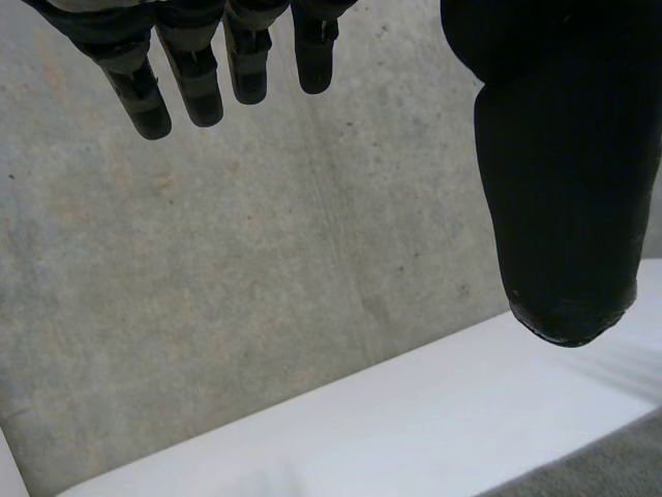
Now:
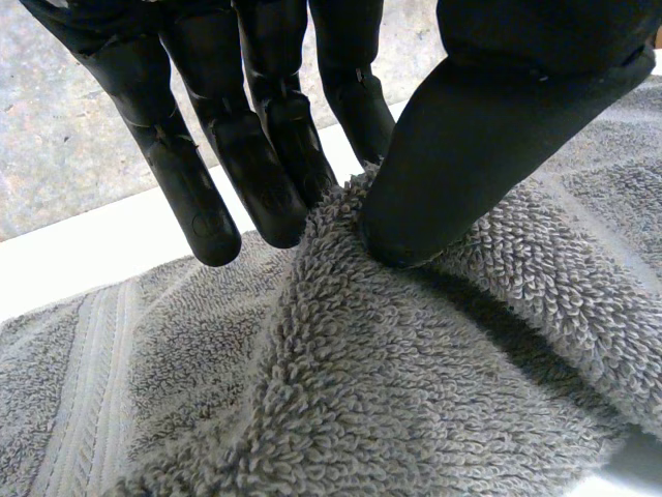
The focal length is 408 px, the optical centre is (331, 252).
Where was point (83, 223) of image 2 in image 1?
[252, 430]
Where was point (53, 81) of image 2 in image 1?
[244, 313]
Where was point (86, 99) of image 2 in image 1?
[264, 324]
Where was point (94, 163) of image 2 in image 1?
[263, 373]
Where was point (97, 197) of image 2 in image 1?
[262, 400]
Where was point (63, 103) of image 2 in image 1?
[248, 328]
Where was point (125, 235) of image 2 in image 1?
[293, 461]
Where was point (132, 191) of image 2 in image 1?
[289, 394]
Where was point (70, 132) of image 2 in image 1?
[250, 349]
